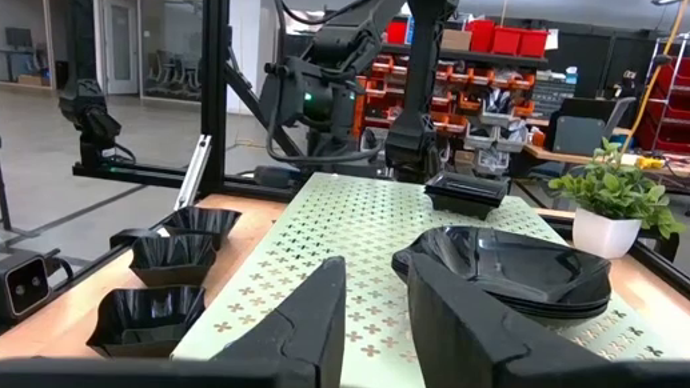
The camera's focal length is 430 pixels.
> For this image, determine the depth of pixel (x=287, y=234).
29.6 cm.
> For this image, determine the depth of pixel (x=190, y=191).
72.0 cm.
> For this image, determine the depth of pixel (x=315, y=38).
53.7 cm.
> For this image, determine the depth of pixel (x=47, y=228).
238.0 cm.
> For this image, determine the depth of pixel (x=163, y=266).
50.0 cm.
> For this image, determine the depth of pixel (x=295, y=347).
6.0 cm.
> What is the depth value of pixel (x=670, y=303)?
56.2 cm.
